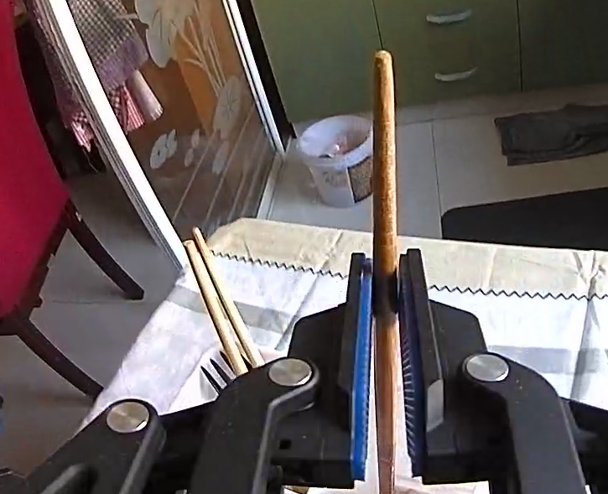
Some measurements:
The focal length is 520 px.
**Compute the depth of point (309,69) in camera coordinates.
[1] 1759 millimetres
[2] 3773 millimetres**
[1] 1759 millimetres

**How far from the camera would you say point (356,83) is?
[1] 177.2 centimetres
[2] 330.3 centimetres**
[1] 177.2 centimetres

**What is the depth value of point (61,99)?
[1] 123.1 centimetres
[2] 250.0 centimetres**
[1] 123.1 centimetres

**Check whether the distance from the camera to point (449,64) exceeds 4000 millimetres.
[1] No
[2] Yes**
[1] No

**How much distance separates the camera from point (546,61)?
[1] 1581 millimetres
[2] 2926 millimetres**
[1] 1581 millimetres

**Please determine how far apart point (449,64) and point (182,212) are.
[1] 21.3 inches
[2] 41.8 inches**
[2] 41.8 inches

